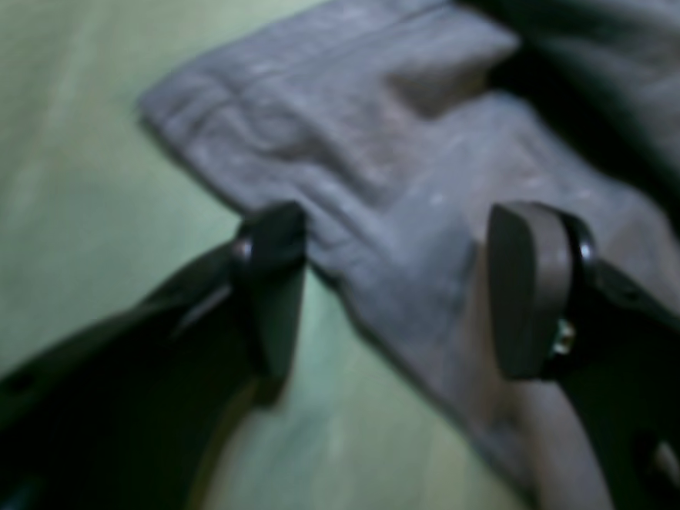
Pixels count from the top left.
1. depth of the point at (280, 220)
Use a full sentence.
The point at (280, 220) appears at a camera distance of 0.093 m.
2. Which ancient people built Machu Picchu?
The Inca built Machu Picchu in the 15th century.
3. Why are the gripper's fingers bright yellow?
They aren't yellow; they're black.
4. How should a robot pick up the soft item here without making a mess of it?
Pinch it gently near an edge and lift slowly so it doesn't bunch up or snag.
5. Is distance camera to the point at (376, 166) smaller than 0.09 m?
no
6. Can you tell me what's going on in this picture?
Two dark gripper fingers are positioned over a crumpled grey fabric item lying on a greenish surface.
